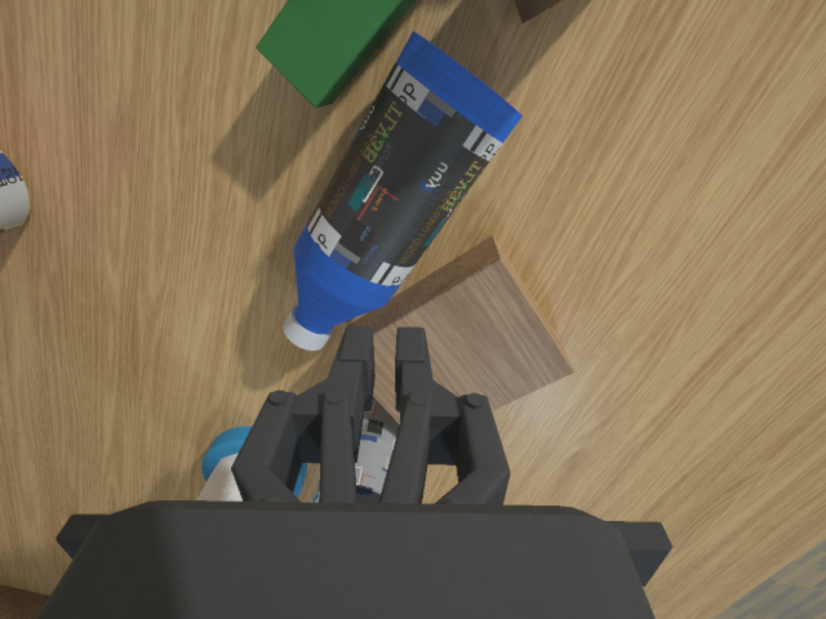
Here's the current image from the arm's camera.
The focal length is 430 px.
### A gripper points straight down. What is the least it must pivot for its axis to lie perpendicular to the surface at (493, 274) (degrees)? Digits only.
1

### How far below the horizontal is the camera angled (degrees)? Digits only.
61

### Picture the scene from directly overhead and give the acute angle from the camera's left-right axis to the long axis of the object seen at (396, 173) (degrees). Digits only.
57

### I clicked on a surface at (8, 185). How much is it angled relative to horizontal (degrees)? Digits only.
90

